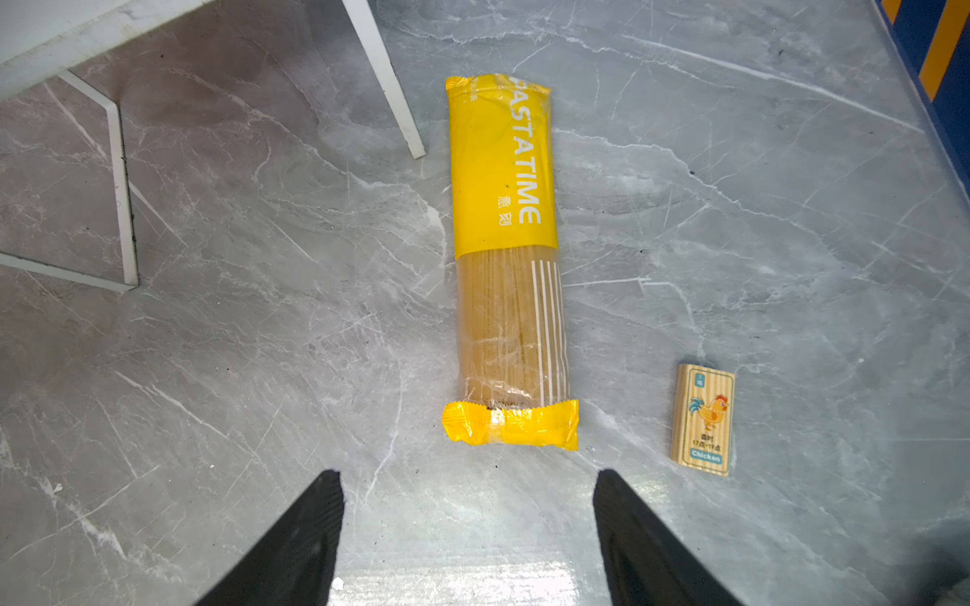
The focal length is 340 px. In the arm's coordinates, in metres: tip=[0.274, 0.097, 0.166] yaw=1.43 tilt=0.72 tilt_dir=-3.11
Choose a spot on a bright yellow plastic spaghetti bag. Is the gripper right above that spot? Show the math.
Bright yellow plastic spaghetti bag: at (517, 407)
Going straight down, the gripper lands at: (499, 429)
Offset right in the image ~ 0.011 m
Offset up in the image ~ 0.012 m
Image right, in the arm's axes = (cos(yaw), sin(yaw)) = (cos(1.43), sin(1.43)) = (0.140, 0.990)
Image up, in the arm's axes = (-sin(yaw), cos(yaw)) = (-0.990, 0.140)
Move = offset right * image right + offset up * image up = 0.011 * (0.140, 0.990) + 0.012 * (-0.990, 0.140) = (-0.010, 0.013) m
Target = tip + move = (0.274, 0.097) + (-0.010, 0.013) = (0.264, 0.110) m
Length of the move = sqrt((-0.010)**2 + 0.013**2) = 0.016 m
Lined up (within 0.02 m)? 0.016 < 0.02, so yes
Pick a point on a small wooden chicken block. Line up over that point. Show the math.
Small wooden chicken block: at (705, 386)
Going straight down, the gripper lands at: (499, 429)
Offset right in the image ~ 0.134 m
Offset up in the image ~ 0.024 m
Image right, in the arm's axes = (cos(yaw), sin(yaw)) = (cos(1.43), sin(1.43)) = (0.140, 0.990)
Image up, in the arm's axes = (-sin(yaw), cos(yaw)) = (-0.990, 0.140)
Move = offset right * image right + offset up * image up = 0.134 * (0.140, 0.990) + 0.024 * (-0.990, 0.140) = (-0.005, 0.136) m
Target = tip + move = (0.274, 0.097) + (-0.005, 0.136) = (0.269, 0.233) m
Length of the move = sqrt((-0.005)**2 + 0.136**2) = 0.136 m
Lined up to begin with (within 0.02 m)? 0.136 >= 0.02, so no
